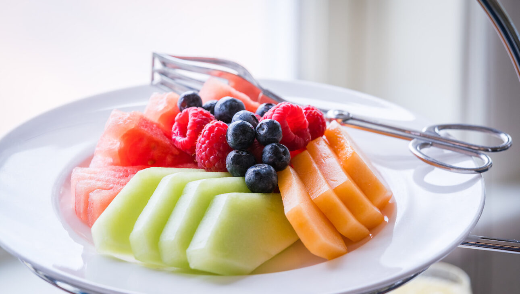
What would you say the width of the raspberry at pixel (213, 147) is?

0.7 in

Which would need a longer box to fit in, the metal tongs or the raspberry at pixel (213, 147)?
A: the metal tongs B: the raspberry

A

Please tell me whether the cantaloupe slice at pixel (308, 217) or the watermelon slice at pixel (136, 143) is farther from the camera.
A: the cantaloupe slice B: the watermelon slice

B

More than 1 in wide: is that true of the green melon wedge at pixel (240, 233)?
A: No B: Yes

B

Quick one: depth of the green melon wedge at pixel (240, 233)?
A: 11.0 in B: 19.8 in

A

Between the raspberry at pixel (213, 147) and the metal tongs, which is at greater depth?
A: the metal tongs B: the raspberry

A

